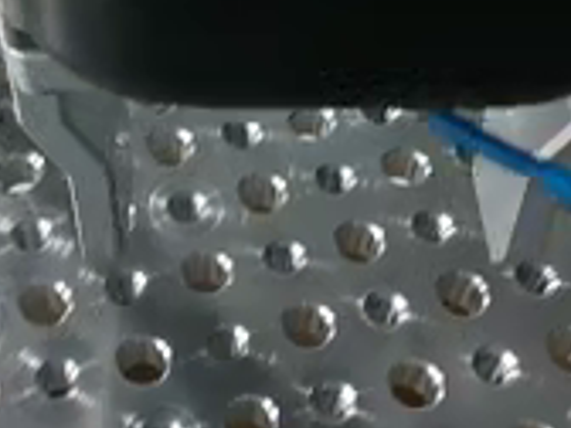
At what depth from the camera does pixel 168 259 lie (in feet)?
0.591

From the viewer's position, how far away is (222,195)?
0.188 meters

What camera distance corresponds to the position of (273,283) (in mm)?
179

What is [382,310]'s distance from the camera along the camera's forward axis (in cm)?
18.1

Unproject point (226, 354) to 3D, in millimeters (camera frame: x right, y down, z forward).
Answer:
(-10, 23, 172)

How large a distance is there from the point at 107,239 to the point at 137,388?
0.025m

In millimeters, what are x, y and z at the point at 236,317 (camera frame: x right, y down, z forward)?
(-8, 18, 175)

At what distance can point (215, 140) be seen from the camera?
19.5 centimetres

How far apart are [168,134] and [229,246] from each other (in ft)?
0.090

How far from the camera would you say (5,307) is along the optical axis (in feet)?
0.565

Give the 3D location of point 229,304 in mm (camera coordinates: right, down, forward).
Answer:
(-10, 15, 176)

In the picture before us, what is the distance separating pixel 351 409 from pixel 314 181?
0.045 m

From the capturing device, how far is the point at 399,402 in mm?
171

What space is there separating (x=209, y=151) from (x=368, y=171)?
0.099 feet

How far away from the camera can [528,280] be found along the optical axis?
18.7 centimetres

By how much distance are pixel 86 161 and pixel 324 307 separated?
2.08 inches

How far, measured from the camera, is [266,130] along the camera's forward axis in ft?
0.647
